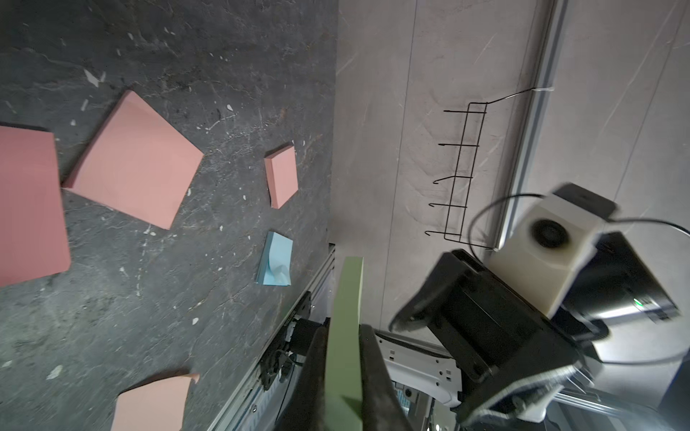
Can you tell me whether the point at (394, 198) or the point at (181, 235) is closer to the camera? The point at (181, 235)
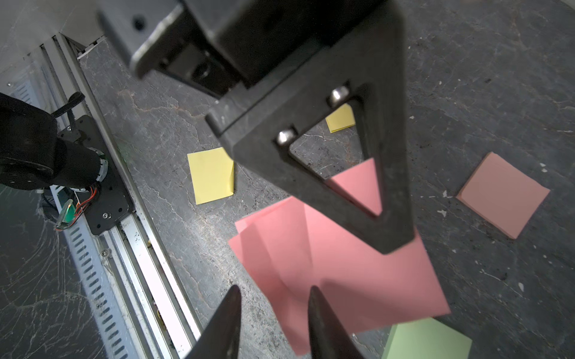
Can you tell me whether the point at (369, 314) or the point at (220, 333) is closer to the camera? The point at (220, 333)
